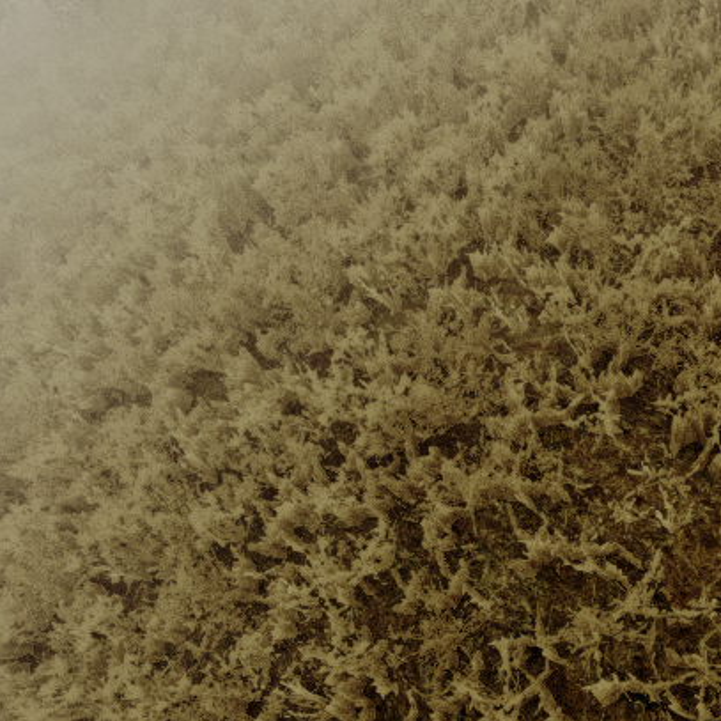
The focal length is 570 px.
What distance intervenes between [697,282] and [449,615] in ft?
8.89

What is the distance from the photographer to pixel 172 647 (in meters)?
4.42

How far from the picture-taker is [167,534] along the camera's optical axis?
173 inches

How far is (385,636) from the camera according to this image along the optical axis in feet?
12.3

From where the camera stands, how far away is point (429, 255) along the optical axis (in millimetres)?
4650

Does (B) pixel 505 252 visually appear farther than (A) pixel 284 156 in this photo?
No

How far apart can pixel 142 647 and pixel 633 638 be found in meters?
3.62

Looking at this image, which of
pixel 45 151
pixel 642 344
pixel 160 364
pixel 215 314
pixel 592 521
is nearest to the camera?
pixel 592 521

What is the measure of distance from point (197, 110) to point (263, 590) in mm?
6274

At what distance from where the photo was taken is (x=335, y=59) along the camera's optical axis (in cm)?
694

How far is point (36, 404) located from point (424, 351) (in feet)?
16.1

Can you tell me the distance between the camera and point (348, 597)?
3844 mm

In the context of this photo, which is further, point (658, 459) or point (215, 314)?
point (215, 314)

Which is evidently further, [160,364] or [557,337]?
[160,364]

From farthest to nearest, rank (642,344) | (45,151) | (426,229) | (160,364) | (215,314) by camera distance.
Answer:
(45,151)
(160,364)
(215,314)
(426,229)
(642,344)

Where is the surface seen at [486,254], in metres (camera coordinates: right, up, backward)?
(1.04, 0.86, -4.70)

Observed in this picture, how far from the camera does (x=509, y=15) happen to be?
20.7ft

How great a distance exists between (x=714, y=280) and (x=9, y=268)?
29.6 feet

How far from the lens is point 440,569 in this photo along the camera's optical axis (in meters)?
3.55

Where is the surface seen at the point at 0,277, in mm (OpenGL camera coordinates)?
(-5327, 1210, -8526)

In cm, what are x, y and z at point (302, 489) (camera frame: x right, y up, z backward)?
(-47, -106, -457)

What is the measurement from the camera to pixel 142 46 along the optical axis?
975 cm

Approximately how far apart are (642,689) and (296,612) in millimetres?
2286
